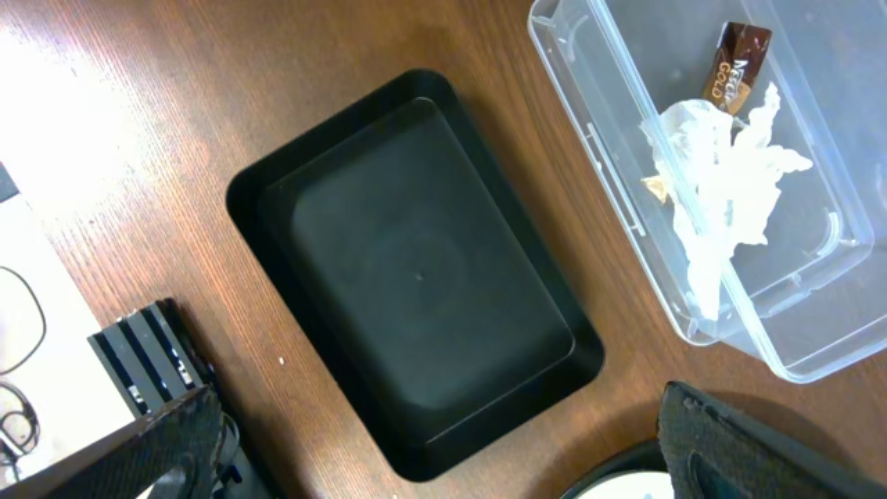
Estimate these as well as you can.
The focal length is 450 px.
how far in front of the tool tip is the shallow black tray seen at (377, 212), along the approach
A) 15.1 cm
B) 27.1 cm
B
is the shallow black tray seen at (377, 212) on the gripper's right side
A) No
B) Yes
A
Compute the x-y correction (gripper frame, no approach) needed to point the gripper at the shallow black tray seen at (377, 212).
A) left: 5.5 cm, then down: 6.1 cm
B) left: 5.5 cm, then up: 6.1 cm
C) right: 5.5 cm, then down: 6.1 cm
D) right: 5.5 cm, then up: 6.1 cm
A
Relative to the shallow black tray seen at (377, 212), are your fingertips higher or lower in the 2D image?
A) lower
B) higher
A
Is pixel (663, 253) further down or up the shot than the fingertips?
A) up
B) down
A
